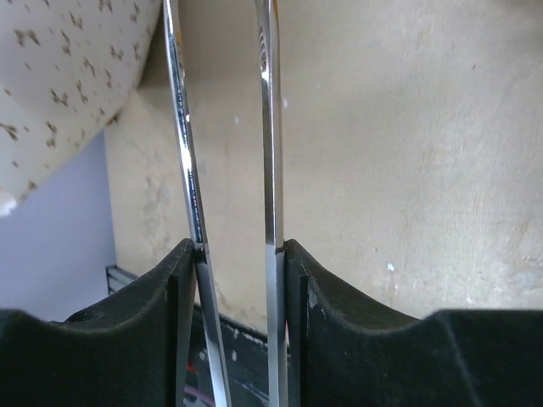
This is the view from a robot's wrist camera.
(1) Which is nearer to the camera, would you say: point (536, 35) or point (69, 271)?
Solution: point (536, 35)
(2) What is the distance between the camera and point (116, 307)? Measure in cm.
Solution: 7.8 cm
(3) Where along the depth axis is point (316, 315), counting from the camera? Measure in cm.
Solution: 7.8 cm
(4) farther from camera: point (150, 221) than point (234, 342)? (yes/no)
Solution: yes
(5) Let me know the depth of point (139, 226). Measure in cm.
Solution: 59.8 cm
